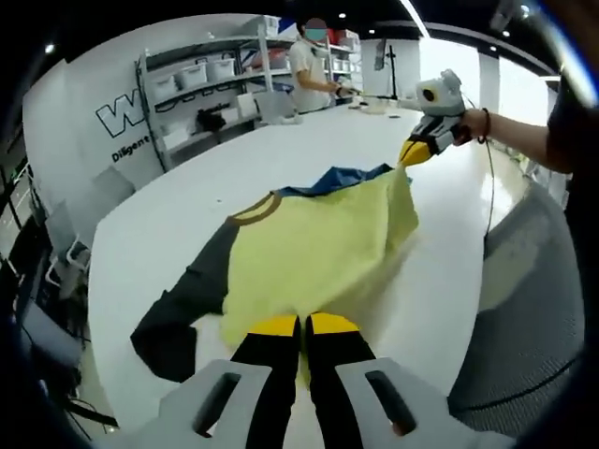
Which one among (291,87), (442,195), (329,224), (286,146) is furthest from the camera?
(291,87)

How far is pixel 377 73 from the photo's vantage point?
3.737 meters

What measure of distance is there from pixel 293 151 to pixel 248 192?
0.293 meters

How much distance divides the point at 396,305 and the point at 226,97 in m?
3.116

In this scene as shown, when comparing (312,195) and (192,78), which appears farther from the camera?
(192,78)

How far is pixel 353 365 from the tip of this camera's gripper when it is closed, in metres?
0.070

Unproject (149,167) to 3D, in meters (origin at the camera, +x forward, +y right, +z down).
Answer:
(1.816, -1.894, -0.691)

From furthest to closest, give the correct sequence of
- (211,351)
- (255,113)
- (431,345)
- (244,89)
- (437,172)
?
(244,89) → (255,113) → (437,172) → (211,351) → (431,345)

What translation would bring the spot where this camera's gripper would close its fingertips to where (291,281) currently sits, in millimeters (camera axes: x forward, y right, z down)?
(150, -15, 30)

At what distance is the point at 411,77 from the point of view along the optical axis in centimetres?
365.7

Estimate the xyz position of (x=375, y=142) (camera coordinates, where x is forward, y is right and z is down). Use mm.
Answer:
(698, 281, -320)

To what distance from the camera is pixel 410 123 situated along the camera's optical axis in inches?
38.09

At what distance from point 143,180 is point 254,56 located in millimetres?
2327

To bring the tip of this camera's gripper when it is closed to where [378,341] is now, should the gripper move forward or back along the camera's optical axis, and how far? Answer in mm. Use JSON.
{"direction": "forward", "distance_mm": 69}

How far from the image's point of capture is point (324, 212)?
38.3 cm

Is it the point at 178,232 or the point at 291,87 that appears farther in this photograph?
the point at 291,87

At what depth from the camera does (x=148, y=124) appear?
1606mm

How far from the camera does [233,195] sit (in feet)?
1.629

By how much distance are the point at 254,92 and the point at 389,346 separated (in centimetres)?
334.6

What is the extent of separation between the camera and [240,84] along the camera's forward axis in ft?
7.758

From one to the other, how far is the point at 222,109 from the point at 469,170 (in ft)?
9.647

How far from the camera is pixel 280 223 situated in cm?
37.7

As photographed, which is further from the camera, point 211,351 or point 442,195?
point 442,195

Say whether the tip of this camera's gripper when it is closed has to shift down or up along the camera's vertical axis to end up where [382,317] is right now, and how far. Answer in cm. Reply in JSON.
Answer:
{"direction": "down", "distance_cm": 6.6}

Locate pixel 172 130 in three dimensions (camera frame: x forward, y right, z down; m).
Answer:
(1.623, -1.416, -1.012)

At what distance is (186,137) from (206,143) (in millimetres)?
615

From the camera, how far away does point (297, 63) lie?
1134 mm
